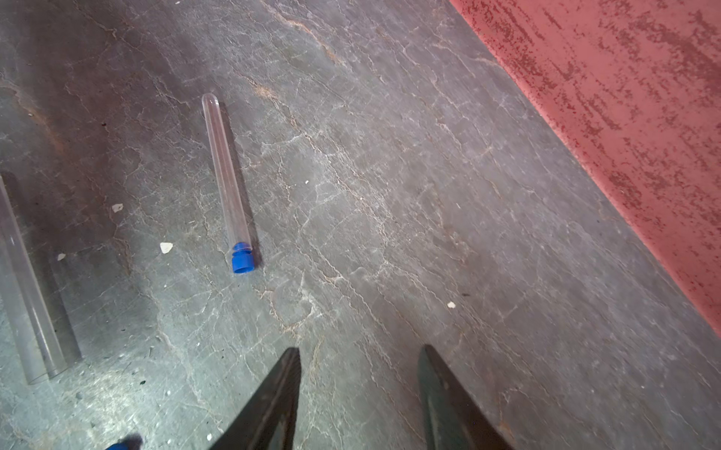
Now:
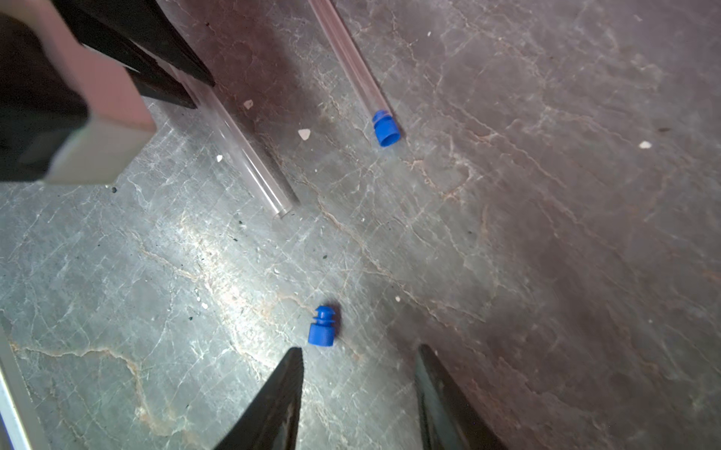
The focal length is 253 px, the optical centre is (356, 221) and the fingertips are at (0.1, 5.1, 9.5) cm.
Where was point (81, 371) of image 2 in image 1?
out of view
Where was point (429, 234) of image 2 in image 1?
[260, 366]
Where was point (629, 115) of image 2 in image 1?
[443, 279]
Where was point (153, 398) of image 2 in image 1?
out of view
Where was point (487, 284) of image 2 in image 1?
[303, 425]
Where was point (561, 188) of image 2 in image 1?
[384, 334]
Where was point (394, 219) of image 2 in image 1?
[230, 347]
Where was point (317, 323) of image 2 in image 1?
out of view
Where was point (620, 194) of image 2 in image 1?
[429, 345]
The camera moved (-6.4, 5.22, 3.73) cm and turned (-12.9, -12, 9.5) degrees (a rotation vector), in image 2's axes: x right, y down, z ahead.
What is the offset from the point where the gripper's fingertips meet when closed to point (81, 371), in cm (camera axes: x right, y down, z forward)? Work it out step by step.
Match in image 1: out of view, so can't triangulate
Depth ≈ 16.1 cm
Right of the camera ≈ -17.5 cm
Down from the camera ≈ 9.0 cm
From the fingertips = (right, down, depth) − fingertips = (-17.5, 9.0, 16.1) − (0.1, 5.1, 9.5) = (-17.6, 3.9, 6.6) cm
Would closing now pinch that exact spot? no
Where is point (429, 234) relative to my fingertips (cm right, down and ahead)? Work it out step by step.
Match in image 1: (260, 366)
Lens distortion: small
Without the rotation = (260, 366) rotated by (12.9, 12, -9.5) degrees = (340, 301)
Shift in x = 340 − 429 = -89 px
Pixels from centre = 340 − 356 = -16 px
Depth = (focal length × move right − pixels from centre × move ahead) ÷ shift = (253 × (-6.4) − (-16) × 3.73) ÷ (-89) = (-1619.2 − (-59.68)) ÷ (-89) = -1559.52 ÷ (-89) = 17.5 cm
Right of the camera = (x − centre x) × depth ÷ focal length = (429 − 356) × 17.5 ÷ 253 = 5.0 cm
Down from the camera = (y − centre y) × depth ÷ focal length = (234 − 221) × 17.5 ÷ 253 = 0.9 cm
From the fingertips = (right, down, depth) − fingertips = (5.0, 0.9, 17.5) − (0.1, 5.1, 9.5) = (4.9, -4.2, 8.0) cm
Would closing now pinch that exact spot? no
